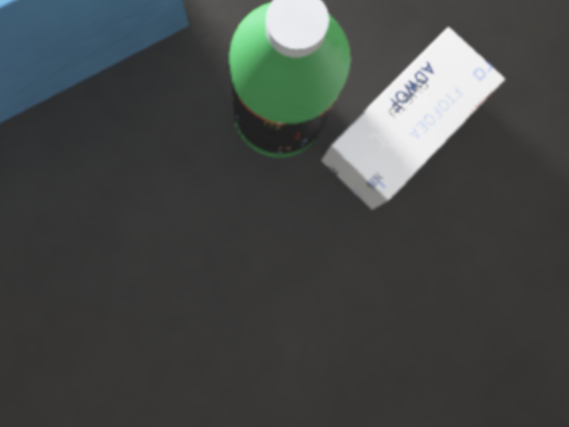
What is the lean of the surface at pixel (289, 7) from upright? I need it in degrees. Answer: 90
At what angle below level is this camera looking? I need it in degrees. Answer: 84
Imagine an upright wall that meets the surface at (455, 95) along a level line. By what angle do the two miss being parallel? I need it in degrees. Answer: 90
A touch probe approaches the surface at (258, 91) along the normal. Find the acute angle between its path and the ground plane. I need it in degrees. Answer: 29
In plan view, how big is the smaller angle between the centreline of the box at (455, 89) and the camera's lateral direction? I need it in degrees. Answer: 46
